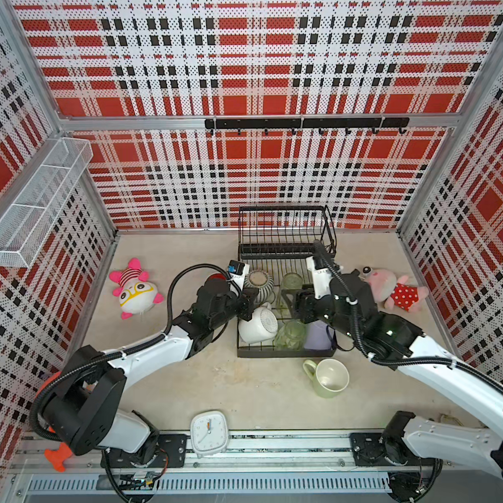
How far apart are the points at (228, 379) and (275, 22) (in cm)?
92.8
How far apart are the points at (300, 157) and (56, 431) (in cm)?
96.1
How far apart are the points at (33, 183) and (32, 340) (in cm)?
40.6
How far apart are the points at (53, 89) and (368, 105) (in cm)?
89.3
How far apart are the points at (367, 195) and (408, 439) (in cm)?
82.7
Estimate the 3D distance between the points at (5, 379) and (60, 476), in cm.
26.1
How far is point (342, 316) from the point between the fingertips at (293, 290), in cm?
19.7
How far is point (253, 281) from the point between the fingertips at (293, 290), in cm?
22.8
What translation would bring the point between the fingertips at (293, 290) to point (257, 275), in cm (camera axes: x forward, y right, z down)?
22.6, -7.9, -2.5
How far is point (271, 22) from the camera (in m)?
0.740
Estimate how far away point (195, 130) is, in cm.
95.4
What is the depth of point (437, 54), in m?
0.795
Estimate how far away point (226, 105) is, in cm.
89.1
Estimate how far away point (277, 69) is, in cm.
82.0
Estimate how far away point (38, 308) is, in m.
0.842
